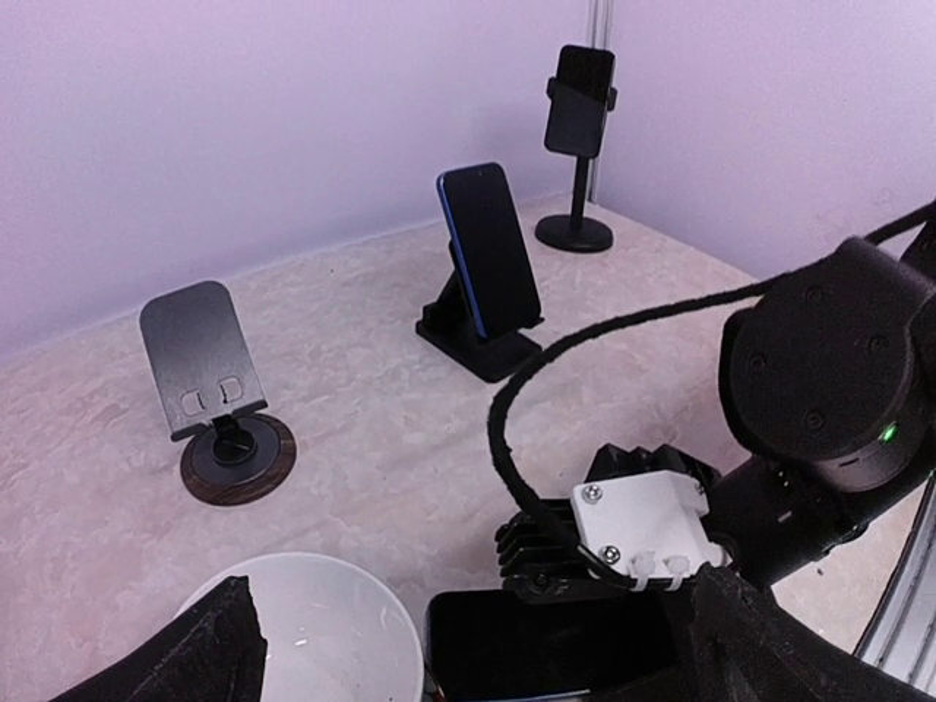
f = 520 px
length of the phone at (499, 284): 143 mm.
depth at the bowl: 219 mm.
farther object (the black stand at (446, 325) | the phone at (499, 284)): The black stand.
